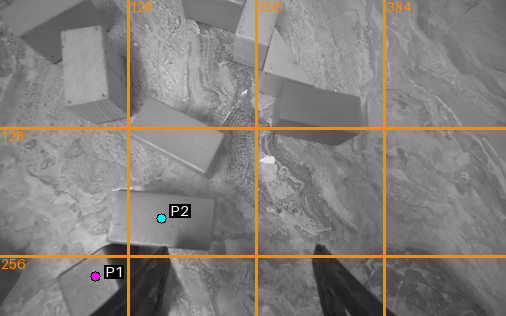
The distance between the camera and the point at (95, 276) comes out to 4 inches.
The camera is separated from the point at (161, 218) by 4 inches.
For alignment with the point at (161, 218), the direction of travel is left.
